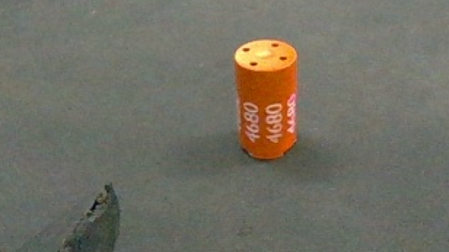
The physical length of the orange cap comes to roughly 4 inches.
Along the camera's viewing axis, the orange cap is 16 inches out.
